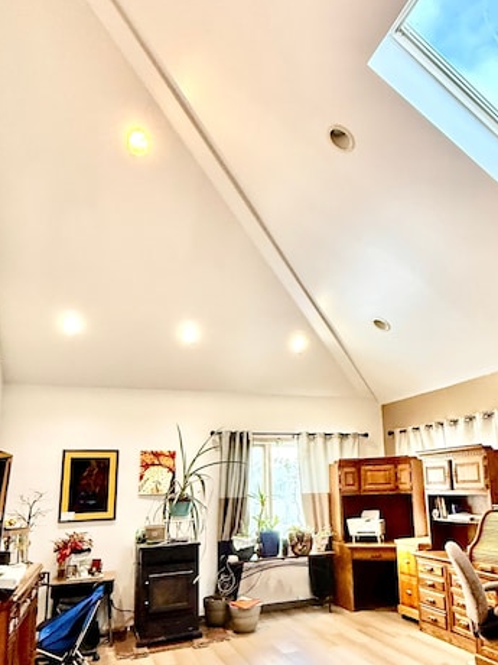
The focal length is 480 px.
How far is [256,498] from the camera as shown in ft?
19.3

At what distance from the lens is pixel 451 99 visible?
3142 millimetres

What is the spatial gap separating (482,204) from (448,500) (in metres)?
3.14

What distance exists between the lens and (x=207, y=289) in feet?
17.5

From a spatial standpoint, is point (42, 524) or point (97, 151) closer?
point (97, 151)

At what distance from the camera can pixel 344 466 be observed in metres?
5.71

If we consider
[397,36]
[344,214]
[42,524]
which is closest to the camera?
[397,36]

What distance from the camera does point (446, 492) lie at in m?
4.53

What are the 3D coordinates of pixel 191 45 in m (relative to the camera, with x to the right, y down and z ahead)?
(-0.32, -1.81, 3.52)

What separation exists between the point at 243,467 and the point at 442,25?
15.3 feet

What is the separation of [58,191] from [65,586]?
3679 millimetres

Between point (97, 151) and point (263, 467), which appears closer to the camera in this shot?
point (97, 151)

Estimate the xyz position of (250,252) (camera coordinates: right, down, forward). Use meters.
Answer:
(0.07, -0.76, 5.16)

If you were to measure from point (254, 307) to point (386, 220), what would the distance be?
6.64ft

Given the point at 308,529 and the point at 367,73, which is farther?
the point at 308,529

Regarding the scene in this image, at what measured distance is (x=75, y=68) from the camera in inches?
154

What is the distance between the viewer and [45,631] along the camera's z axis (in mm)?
3980

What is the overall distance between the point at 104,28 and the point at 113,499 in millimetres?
4319

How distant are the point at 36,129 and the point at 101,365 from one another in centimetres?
243

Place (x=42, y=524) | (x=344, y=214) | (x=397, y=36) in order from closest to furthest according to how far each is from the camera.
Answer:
(x=397, y=36)
(x=344, y=214)
(x=42, y=524)

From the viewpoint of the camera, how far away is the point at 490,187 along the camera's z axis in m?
3.15

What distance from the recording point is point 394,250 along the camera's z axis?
4.12 meters

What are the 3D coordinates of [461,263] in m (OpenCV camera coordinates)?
(1.75, -0.53, 3.80)
